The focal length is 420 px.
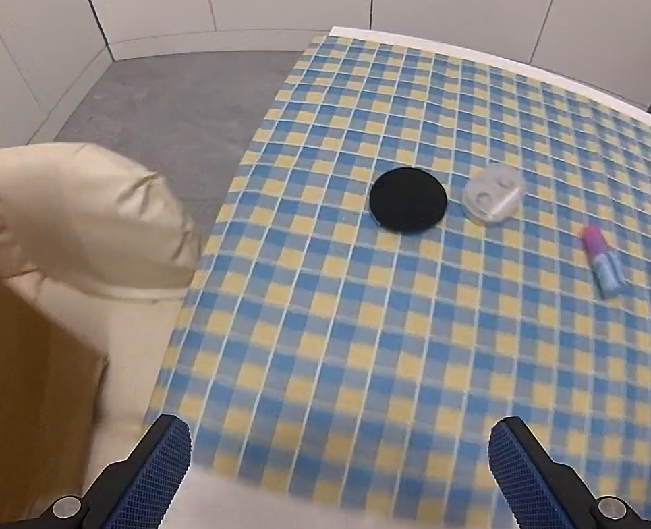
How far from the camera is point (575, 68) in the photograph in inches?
37.61

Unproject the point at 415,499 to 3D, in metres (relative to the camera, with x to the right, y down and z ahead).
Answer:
(0.049, 0.127, 0.196)

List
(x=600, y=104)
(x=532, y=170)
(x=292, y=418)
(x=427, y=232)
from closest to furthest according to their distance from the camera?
(x=292, y=418)
(x=427, y=232)
(x=532, y=170)
(x=600, y=104)

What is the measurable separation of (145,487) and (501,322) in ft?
0.744

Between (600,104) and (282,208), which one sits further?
(600,104)

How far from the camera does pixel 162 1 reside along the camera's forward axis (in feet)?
3.315

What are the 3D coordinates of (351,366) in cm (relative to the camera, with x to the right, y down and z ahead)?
(1.5, 5.8, 23.4)

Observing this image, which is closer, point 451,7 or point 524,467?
point 524,467

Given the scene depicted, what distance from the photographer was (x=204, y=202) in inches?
34.16

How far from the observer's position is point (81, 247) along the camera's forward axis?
0.266m

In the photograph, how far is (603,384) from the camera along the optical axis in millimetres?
221

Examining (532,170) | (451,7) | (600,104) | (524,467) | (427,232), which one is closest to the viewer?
(524,467)

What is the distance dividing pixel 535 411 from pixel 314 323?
147mm

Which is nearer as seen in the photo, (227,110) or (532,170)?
(532,170)

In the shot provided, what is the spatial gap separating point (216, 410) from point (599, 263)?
0.903 feet

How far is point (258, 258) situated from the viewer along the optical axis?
0.885ft

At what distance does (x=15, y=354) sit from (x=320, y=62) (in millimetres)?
359

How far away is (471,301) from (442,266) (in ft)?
0.099

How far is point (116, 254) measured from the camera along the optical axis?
0.892 feet

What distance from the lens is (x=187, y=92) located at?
107.3 centimetres

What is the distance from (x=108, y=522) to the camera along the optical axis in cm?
6.2

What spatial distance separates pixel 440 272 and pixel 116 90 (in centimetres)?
126.2

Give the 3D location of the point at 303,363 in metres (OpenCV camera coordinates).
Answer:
(-0.013, 0.057, 0.236)
